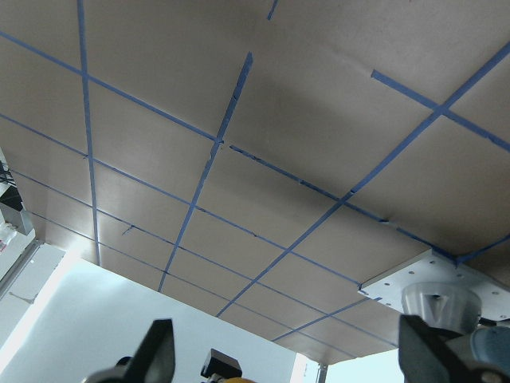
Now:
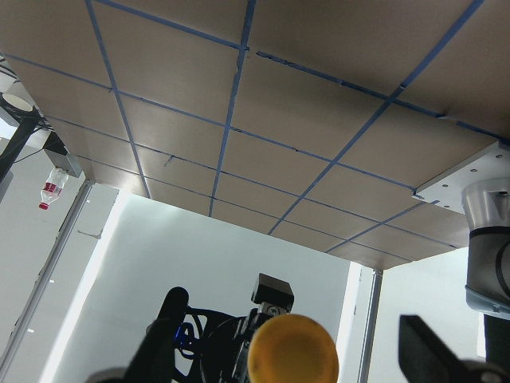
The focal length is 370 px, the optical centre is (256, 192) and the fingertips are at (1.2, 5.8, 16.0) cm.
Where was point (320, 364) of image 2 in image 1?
out of view
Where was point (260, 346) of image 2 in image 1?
out of view
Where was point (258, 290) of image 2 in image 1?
[210, 363]
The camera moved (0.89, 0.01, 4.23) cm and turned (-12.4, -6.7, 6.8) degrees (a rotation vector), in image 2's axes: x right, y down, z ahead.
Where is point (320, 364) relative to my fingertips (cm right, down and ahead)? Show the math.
In image 1: out of view, so can't triangulate
Estimated depth ≈ 15.1 cm
Right of the camera = (x - centre x) * depth / focal length = (320 - 256) * 15.1 / 370 = 2.6 cm
Down from the camera = (y - centre y) * depth / focal length = (364 - 192) * 15.1 / 370 = 7.0 cm
From the fingertips = (right, down, depth) - fingertips = (2.6, 7.0, 15.1) - (1.2, 5.8, 16.0) = (1.4, 1.2, -0.9) cm
If I closed now, would that point be between the fingertips? maybe
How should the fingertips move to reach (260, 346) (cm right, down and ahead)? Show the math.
In image 1: out of view, so can't triangulate
Estimated depth ≈ 15.2 cm
Right of the camera = (x - centre x) * depth / focal length = (260 - 256) * 15.2 / 370 = 0.2 cm
Down from the camera = (y - centre y) * depth / focal length = (346 - 192) * 15.2 / 370 = 6.3 cm
From the fingertips = (right, down, depth) - fingertips = (0.2, 6.3, 15.2) - (1.2, 5.8, 16.0) = (-1.0, 0.5, -0.8) cm
If I closed now, would that point be between the fingertips? yes
